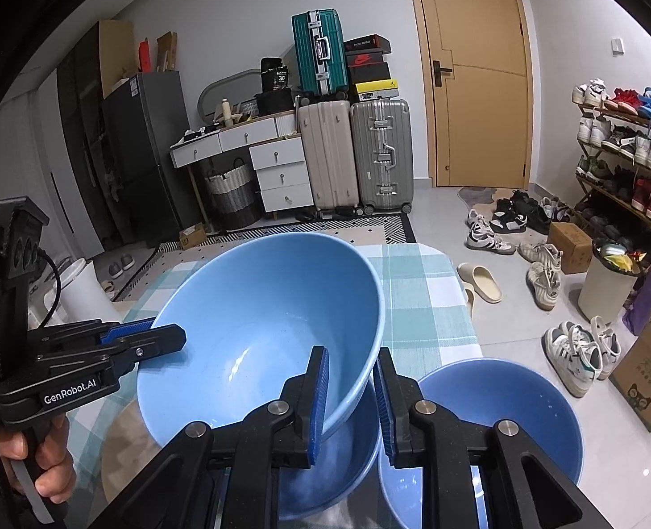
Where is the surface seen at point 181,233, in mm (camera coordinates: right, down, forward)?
(-1234, -286, 2103)

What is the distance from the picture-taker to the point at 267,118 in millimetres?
1675

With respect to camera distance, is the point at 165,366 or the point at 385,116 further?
the point at 385,116

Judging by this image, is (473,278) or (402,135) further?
(402,135)

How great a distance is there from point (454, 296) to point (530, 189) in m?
2.577

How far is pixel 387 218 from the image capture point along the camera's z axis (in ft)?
6.138

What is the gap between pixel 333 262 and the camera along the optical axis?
19.9 centimetres

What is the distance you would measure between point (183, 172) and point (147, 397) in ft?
8.078

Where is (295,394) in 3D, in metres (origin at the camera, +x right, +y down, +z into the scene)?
(-0.011, 0.046, 0.090)

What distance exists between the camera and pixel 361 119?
5.281 ft

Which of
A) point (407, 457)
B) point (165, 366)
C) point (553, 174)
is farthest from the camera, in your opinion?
point (553, 174)

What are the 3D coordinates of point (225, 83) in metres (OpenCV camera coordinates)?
(-0.887, -1.570, 1.863)

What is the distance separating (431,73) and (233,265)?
2.434 m

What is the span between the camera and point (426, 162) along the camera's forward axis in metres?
2.249

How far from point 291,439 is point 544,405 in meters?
0.255

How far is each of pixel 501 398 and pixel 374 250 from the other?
425 mm

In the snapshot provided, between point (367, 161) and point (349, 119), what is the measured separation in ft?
1.056

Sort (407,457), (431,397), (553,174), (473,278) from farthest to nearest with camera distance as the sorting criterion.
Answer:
1. (553,174)
2. (473,278)
3. (431,397)
4. (407,457)

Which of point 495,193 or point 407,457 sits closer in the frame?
point 407,457

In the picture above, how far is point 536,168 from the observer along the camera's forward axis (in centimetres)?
200.4

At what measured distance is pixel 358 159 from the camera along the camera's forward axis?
1792 millimetres

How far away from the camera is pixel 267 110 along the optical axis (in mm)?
1688

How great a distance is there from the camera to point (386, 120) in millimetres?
1572
